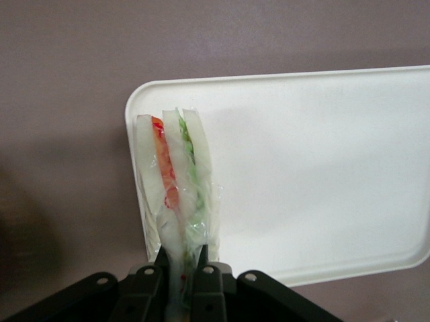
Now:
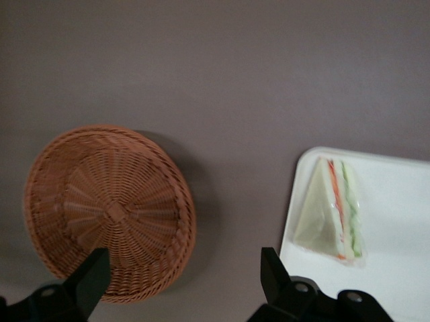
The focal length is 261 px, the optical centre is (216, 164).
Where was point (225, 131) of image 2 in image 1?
out of view
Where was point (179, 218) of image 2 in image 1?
out of view
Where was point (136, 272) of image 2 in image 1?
out of view
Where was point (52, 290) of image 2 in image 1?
on the gripper
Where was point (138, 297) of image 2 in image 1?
out of view
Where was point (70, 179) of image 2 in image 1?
out of view
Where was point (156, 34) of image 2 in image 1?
out of view
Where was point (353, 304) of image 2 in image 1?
on the gripper
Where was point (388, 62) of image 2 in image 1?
out of view
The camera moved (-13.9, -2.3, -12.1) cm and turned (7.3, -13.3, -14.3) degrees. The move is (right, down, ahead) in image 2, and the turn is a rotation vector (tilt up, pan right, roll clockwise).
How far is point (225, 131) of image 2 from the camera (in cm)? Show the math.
Match in image 1: out of view, so can't triangulate
Depth by eye: about 41.3 cm
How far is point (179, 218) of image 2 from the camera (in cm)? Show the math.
Match in image 1: out of view, so can't triangulate
Depth by eye: about 42.8 cm
